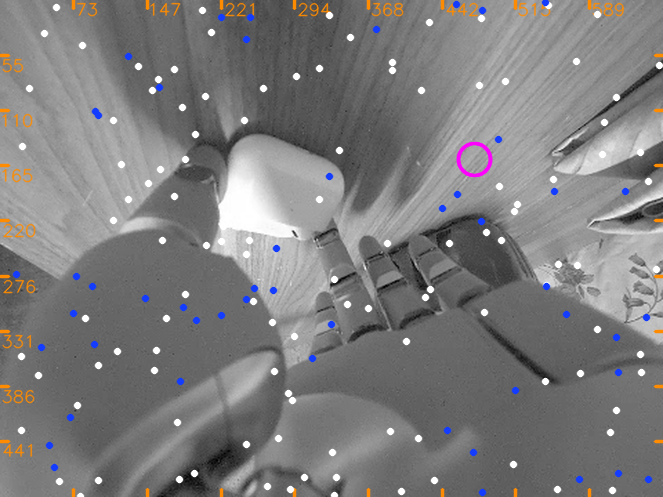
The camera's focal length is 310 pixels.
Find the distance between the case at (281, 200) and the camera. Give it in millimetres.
Depth: 130 mm.
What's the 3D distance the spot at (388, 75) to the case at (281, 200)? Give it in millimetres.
62 mm
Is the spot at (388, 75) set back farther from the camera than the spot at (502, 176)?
no
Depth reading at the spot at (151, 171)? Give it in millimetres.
Approximately 134 mm.
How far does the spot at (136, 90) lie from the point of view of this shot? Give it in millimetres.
100 mm, roughly.
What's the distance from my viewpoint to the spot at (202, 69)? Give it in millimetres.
Close to 100 mm.
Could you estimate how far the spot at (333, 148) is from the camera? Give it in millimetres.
Close to 149 mm.
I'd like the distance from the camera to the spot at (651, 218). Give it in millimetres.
It's roughly 174 mm from the lens.
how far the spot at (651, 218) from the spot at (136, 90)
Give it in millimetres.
They're about 256 mm apart.
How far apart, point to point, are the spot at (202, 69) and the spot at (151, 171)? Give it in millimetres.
approx 55 mm
